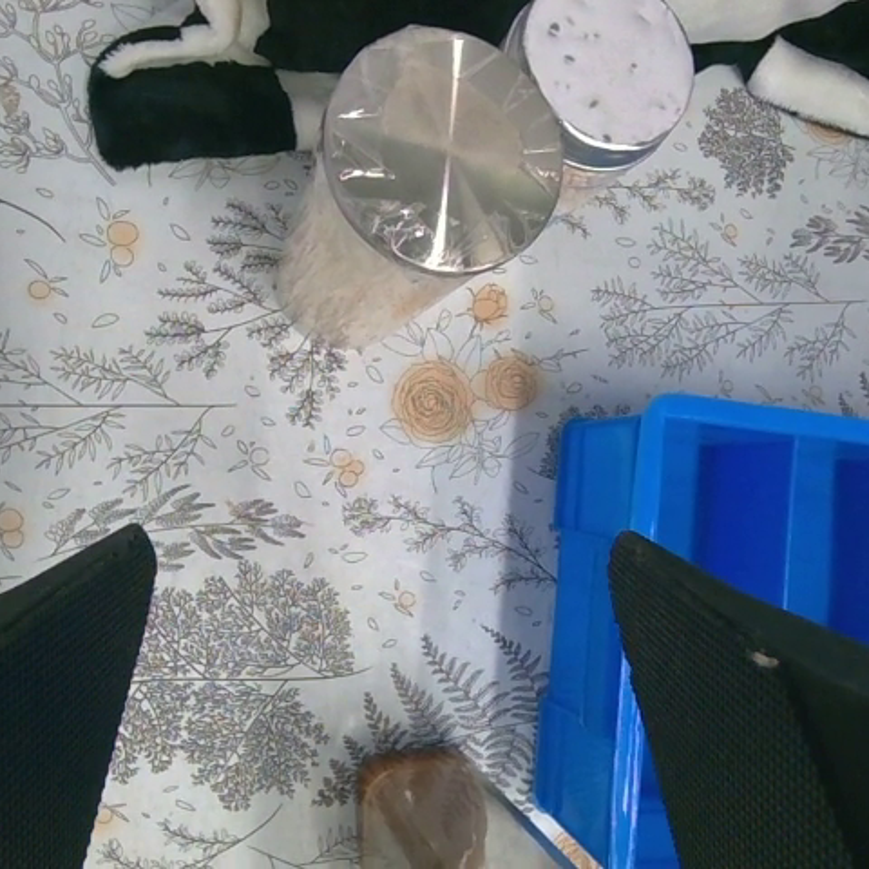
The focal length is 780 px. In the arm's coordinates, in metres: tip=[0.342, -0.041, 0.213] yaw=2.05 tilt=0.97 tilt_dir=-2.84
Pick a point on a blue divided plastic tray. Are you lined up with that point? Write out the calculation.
Blue divided plastic tray: at (840, 489)
Going straight down, the gripper lands at: (272, 518)
Error right in the image ≈ 0.298 m
Error up in the image ≈ 0.014 m
Image right, in the arm's axes = (cos(yaw), sin(yaw)) = (cos(2.05), sin(2.05)) = (-0.461, 0.887)
Image up, in the arm's axes = (-sin(yaw), cos(yaw)) = (-0.887, -0.461)
Move = error right * image right + error up * image up = 0.298 * (-0.461, 0.887) + 0.014 * (-0.887, -0.461) = (-0.150, 0.258) m
New position = tip + move = (0.342, -0.041) + (-0.150, 0.258) = (0.192, 0.217) m
Distance to move = sqrt((-0.150)^2 + 0.258^2) = 0.298 m
Lined up (within 0.02 m)? 0.298 >= 0.02, so no
